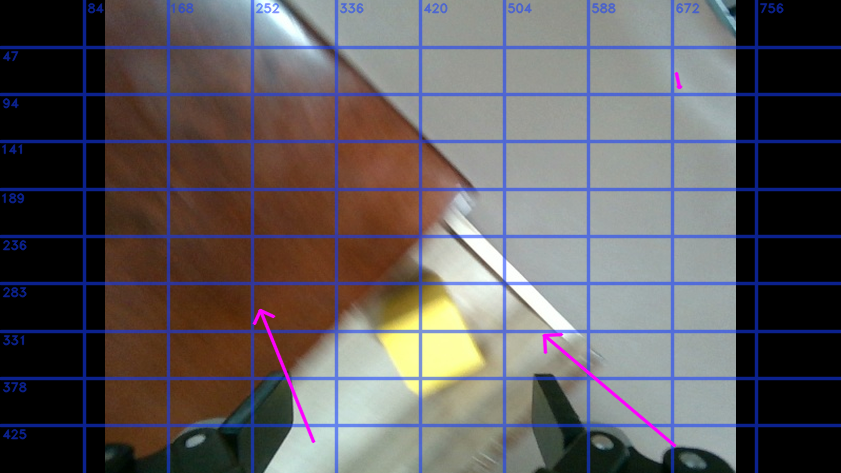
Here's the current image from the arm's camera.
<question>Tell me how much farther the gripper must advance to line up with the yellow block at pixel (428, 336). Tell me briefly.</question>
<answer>Around 8.7 centimeters forward.</answer>
